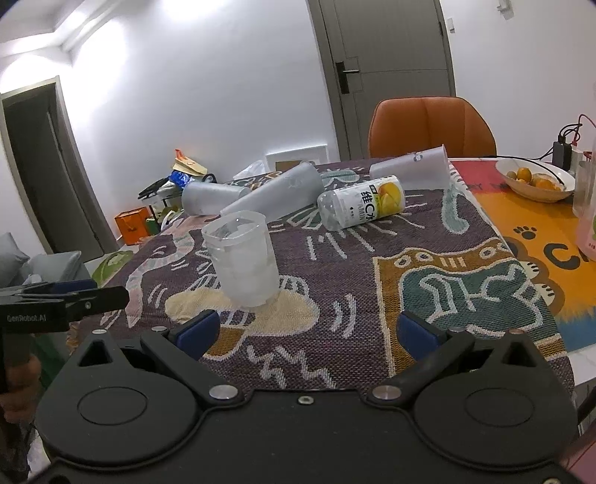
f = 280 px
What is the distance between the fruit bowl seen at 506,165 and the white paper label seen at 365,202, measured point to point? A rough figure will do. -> 0.39m
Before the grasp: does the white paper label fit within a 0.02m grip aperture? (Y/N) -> N
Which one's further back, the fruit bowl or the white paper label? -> The fruit bowl
